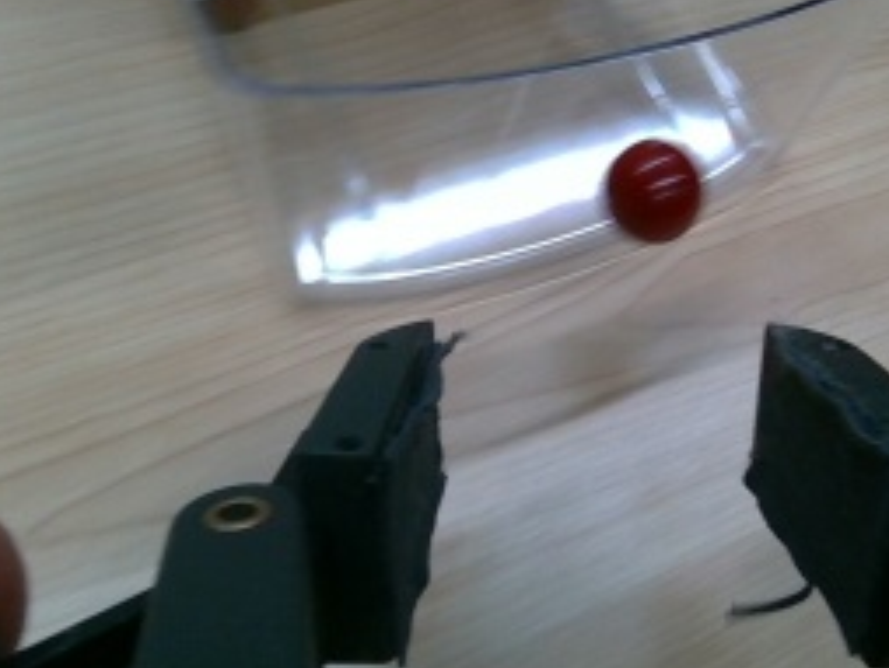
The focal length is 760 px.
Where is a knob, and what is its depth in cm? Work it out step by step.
Position in the image: (656, 190)
Opposite edges: (652, 141), (652, 243)
Size in pixels = 243 - 141 = 102 px
True size ≈ 1.7 cm
Distance from the camera = focal length × true size / size in pixels = 760 × 1.7 / 102 = 12.7 cm
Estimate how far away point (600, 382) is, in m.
0.143
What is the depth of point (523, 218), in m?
0.165
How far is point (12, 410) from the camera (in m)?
0.133
